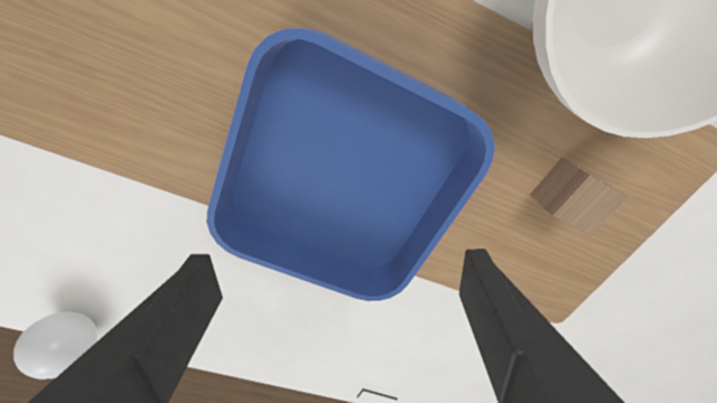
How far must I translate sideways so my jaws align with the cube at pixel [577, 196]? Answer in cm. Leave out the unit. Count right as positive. 15.0
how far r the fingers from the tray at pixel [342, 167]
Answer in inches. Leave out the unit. 5.4
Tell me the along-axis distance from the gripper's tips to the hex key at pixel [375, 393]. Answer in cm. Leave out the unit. 14.0
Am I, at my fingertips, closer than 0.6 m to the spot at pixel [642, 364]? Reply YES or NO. YES
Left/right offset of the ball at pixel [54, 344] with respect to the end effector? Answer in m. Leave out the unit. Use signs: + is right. -0.257
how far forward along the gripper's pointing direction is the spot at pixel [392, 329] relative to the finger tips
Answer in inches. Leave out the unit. 5.6
